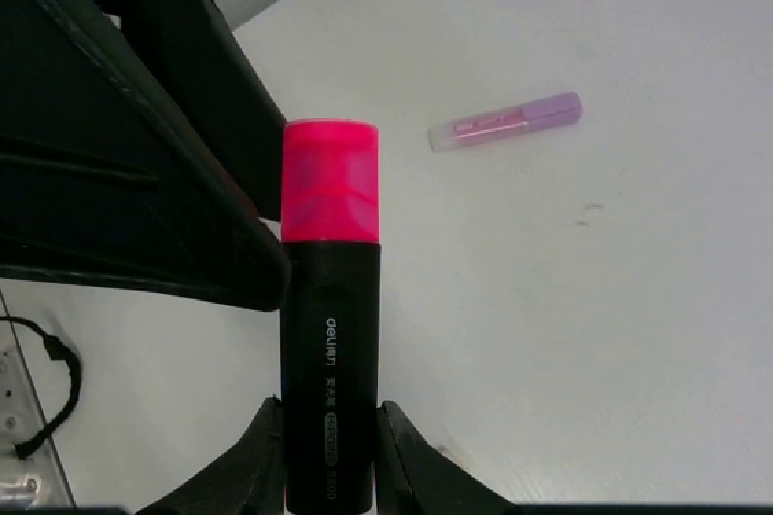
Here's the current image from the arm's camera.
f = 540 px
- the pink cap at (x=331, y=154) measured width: 26 millimeters
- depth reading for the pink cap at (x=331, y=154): 141 millimeters
